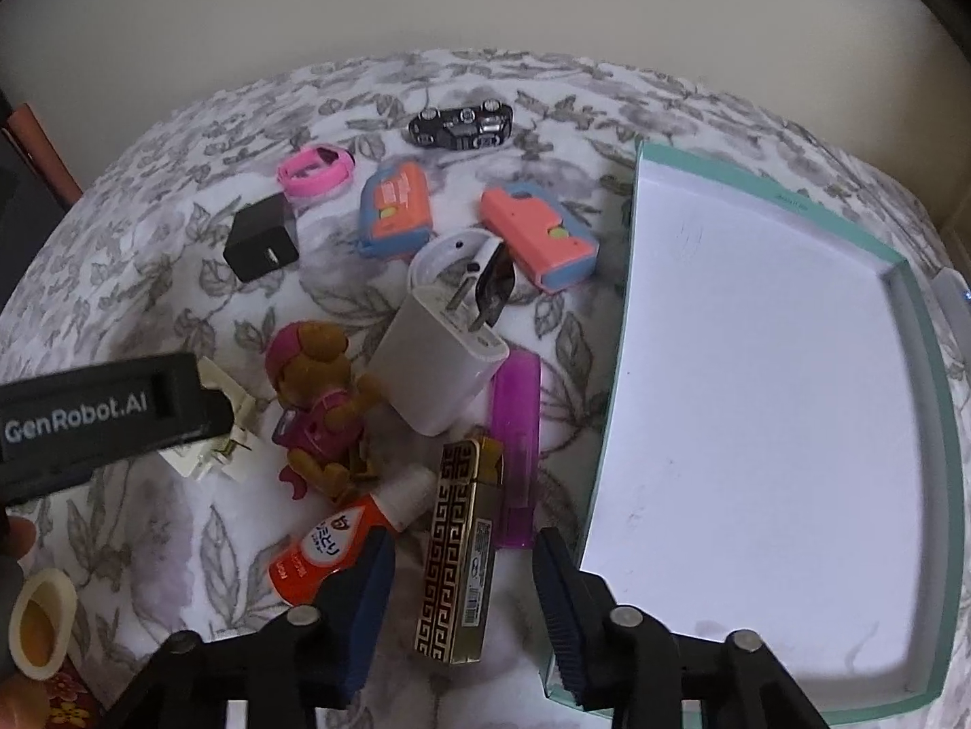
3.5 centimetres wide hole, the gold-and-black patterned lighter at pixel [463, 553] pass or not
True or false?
true
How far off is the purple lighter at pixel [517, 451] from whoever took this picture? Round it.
16 centimetres
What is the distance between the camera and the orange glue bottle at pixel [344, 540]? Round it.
14 centimetres
